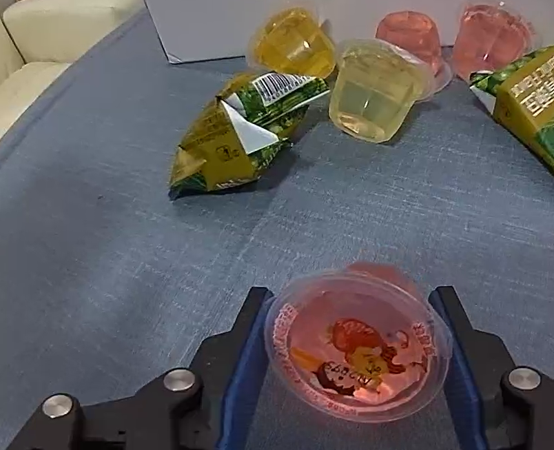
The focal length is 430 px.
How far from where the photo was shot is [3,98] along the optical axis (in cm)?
90.3

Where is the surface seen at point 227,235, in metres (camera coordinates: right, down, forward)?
(-0.018, 0.004, 0.150)

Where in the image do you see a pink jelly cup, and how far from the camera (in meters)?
(360, 362), 0.089 meters

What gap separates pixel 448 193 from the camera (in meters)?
0.139

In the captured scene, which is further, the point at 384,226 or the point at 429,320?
the point at 384,226

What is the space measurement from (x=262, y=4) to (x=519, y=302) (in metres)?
0.189

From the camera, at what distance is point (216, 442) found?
0.225ft

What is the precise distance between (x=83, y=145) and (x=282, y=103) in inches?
4.60

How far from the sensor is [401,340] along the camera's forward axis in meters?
0.086

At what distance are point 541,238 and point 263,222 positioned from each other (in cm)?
9.5

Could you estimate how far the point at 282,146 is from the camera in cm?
17.1

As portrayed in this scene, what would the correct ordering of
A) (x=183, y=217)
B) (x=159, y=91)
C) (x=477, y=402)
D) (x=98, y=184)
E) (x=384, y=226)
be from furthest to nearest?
(x=159, y=91) → (x=98, y=184) → (x=183, y=217) → (x=384, y=226) → (x=477, y=402)

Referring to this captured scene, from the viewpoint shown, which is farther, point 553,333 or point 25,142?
point 25,142

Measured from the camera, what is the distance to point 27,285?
157 mm

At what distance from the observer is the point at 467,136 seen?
0.154m

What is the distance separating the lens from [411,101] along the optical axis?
6.00 inches

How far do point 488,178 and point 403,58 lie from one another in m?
0.055

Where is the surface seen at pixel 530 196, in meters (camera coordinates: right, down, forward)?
(0.088, -0.009, 0.130)
